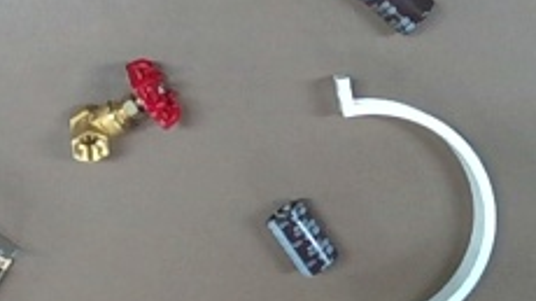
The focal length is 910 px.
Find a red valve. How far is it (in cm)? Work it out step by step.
Pixel: (157, 99)
Endpoints: (136, 61), (171, 125)
Size in pixels = sqrt((171 - 136)^2 + (125 - 61)^2) = 73 px
Physical size: about 4.7 cm
Distance = focal length * physical size / size in pixels = 910 * 4.7 / 73 = 58.6 cm
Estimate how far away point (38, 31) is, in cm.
62.3
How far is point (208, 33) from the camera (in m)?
0.615
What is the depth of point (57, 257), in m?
0.650
